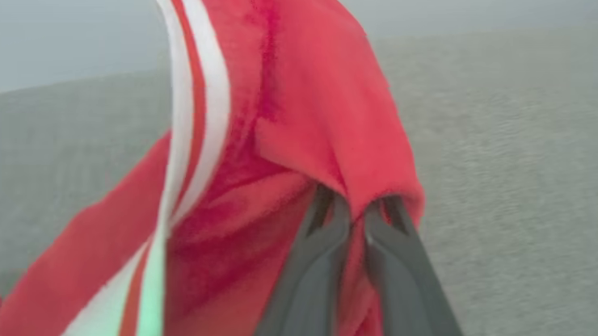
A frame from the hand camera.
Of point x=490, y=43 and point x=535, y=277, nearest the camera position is point x=535, y=277.
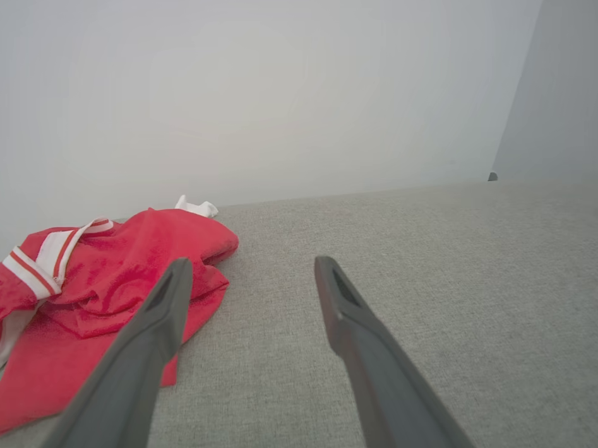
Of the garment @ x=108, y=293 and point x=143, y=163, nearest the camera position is the garment @ x=108, y=293.
